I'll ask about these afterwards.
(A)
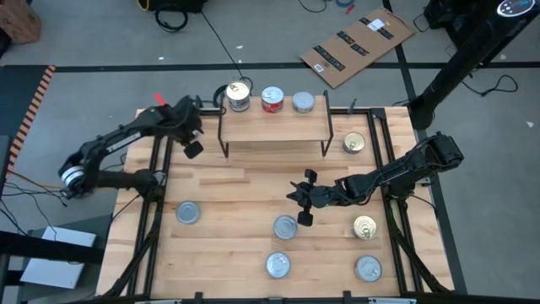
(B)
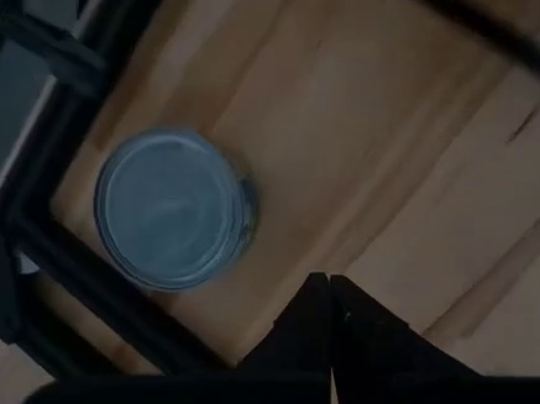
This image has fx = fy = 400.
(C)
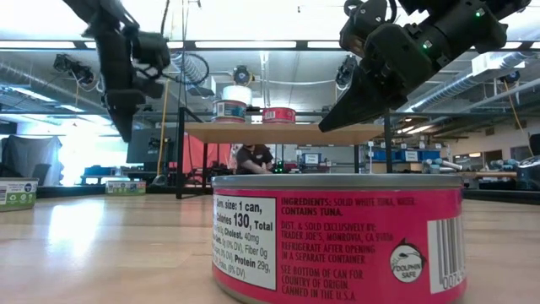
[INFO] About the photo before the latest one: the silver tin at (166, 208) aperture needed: 9 cm
